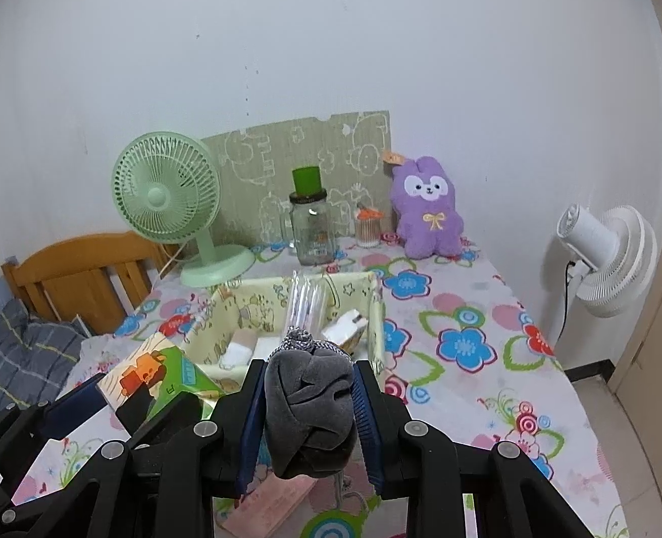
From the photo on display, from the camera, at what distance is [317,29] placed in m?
0.516

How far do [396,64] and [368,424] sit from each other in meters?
0.685

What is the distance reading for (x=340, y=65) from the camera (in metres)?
0.557

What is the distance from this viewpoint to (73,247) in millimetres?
724

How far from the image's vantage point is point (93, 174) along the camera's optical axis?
65.1 cm

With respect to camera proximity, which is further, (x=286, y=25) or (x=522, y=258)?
(x=522, y=258)

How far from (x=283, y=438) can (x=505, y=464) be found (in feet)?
0.224

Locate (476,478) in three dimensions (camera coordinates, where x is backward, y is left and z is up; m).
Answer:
(-0.060, -0.038, -0.052)

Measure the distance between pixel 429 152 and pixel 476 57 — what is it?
26.9 centimetres

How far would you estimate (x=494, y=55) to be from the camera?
1.681 ft

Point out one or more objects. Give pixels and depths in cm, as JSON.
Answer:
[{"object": "rolled grey sock", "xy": [309, 410], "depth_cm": 8.8}]

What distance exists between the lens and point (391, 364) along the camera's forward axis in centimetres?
35.7

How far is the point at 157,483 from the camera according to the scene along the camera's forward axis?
0.180ft

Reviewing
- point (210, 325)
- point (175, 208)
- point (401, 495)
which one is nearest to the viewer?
point (401, 495)

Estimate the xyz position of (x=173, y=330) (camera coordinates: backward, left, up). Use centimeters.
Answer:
(-46.8, 26.3, -10.0)

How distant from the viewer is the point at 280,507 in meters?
0.205

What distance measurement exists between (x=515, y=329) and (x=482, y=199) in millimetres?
407

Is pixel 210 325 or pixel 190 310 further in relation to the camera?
pixel 190 310
